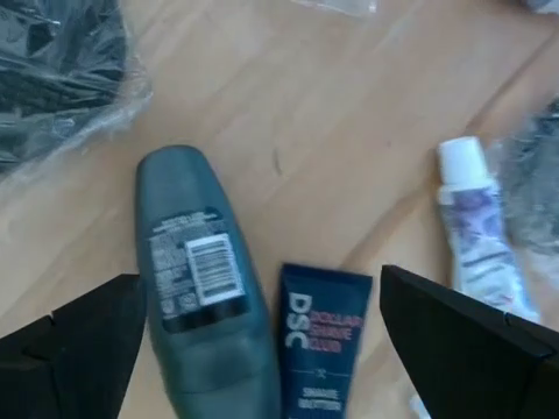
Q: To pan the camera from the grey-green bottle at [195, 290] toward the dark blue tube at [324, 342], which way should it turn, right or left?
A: right
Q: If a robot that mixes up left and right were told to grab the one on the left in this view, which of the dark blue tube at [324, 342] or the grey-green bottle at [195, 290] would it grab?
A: the dark blue tube
